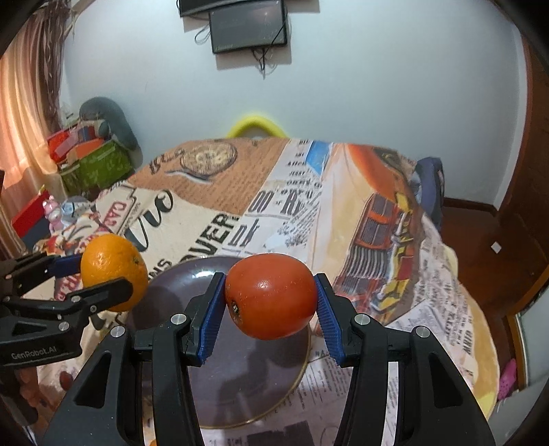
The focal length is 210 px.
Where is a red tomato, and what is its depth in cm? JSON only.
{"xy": [271, 296], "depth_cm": 9.1}
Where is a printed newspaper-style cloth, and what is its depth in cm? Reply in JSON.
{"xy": [340, 208], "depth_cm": 30.8}
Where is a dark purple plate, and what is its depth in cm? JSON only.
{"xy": [248, 375], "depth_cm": 15.8}
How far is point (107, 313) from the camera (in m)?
0.202
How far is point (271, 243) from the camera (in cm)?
28.7
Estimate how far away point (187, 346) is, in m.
0.063
